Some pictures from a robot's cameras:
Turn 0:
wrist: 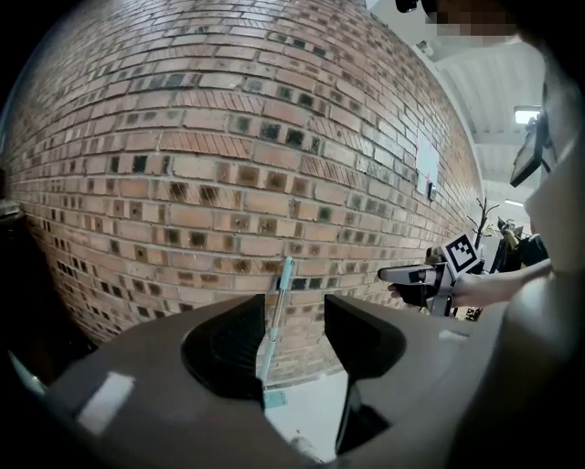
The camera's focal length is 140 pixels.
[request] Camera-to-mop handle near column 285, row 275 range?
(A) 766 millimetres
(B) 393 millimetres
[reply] B
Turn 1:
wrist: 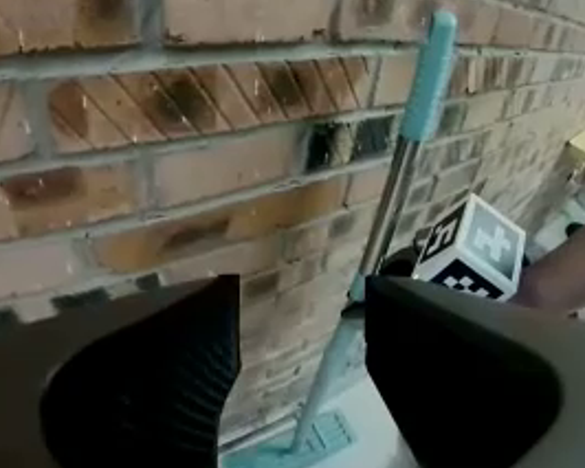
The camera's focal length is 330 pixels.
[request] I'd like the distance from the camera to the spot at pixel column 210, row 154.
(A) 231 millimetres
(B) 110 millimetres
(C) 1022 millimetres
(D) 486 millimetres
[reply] A
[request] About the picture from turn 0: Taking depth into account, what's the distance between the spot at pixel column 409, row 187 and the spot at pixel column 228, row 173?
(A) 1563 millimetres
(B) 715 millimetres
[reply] B
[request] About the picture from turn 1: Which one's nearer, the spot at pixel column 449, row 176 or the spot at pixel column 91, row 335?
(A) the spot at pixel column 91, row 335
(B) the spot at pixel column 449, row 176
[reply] A
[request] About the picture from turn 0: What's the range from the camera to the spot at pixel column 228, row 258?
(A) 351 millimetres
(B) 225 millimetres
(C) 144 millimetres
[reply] A
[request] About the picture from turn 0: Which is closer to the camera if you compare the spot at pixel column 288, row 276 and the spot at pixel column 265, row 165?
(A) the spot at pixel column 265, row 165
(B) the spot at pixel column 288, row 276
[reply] A
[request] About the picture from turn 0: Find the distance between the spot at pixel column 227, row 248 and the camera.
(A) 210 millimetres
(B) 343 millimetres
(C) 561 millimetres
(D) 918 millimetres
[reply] B
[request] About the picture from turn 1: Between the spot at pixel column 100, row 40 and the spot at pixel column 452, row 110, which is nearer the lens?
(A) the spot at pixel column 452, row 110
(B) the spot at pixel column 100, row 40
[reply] B
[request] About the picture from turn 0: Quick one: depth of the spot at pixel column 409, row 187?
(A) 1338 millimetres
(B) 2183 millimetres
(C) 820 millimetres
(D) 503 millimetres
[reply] D
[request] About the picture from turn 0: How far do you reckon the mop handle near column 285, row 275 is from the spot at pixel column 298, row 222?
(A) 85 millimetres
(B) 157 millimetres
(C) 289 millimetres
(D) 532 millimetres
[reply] B
